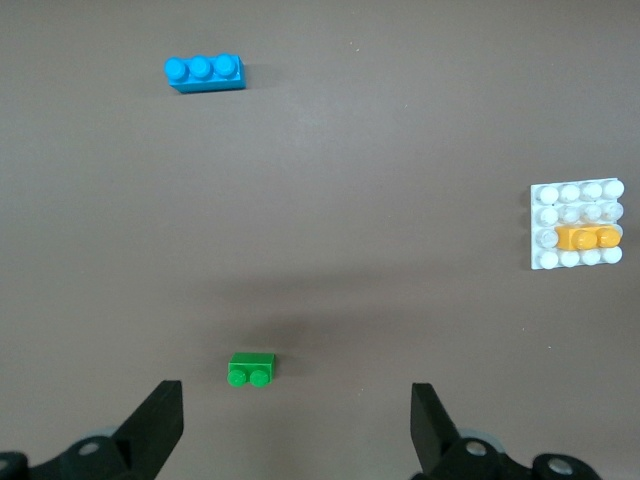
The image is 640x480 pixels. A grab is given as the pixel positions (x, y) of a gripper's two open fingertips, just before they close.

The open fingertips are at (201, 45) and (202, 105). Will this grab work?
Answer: Yes

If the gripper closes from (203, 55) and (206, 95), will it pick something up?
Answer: Yes

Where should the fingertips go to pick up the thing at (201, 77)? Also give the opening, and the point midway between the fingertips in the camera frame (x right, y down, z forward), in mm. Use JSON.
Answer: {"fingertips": [[205, 54], [210, 95]], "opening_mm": 53, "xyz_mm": [-155, -229, 520]}

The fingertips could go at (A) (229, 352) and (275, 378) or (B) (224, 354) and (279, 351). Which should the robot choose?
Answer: A

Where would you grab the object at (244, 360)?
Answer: [[248, 344], [255, 389]]

